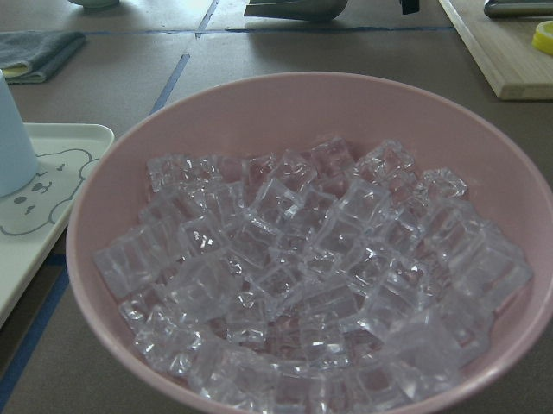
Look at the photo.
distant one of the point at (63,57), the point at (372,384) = point at (63,57)
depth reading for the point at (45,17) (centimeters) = 63.3
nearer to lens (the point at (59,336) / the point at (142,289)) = point at (142,289)
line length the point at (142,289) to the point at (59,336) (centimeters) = 9.9
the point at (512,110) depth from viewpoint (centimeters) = 37.8
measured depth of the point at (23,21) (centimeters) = 62.7
